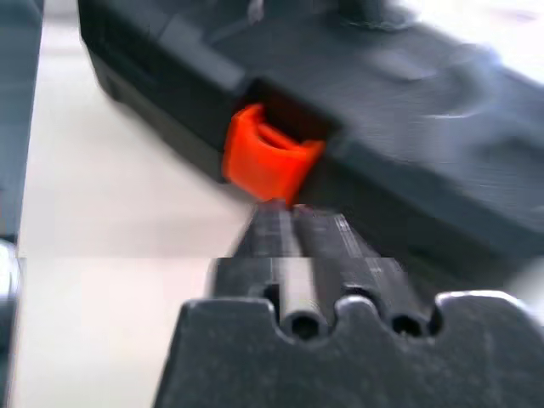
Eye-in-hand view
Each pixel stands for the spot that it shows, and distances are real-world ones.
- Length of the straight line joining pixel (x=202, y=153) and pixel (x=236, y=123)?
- 3.0 cm
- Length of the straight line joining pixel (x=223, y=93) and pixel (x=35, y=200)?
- 9.1 cm
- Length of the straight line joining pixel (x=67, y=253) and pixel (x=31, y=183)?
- 4.0 cm
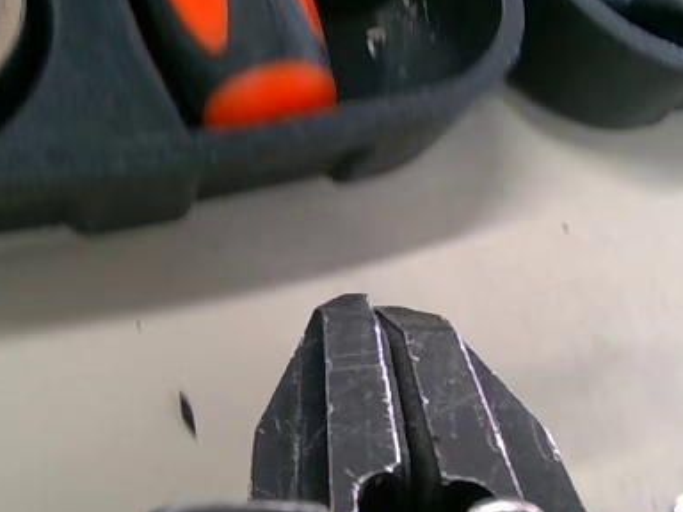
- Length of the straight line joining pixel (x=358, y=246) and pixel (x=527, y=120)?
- 5.0 cm
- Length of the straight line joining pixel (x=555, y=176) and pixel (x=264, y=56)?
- 6.6 cm
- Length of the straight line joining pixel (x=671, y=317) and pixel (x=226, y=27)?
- 9.9 cm
